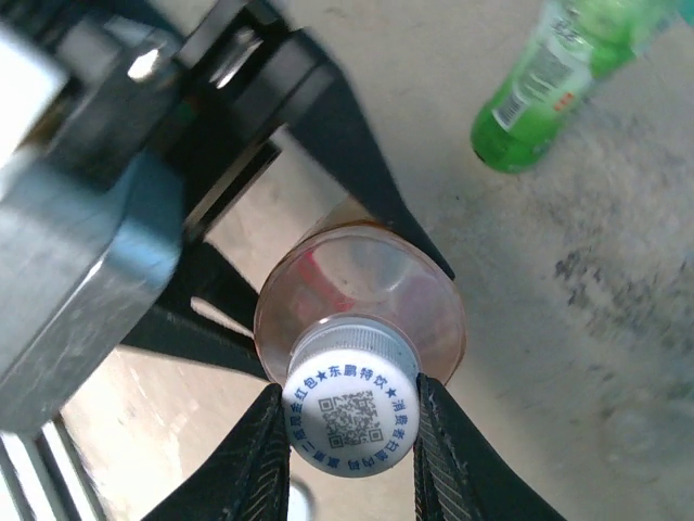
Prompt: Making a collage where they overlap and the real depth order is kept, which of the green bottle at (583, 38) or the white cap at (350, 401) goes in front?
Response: the white cap

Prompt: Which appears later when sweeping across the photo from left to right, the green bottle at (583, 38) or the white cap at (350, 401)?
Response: the green bottle

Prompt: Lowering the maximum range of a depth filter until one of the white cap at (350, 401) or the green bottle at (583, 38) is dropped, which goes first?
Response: the green bottle

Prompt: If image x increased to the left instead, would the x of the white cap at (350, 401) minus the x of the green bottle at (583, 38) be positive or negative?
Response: positive

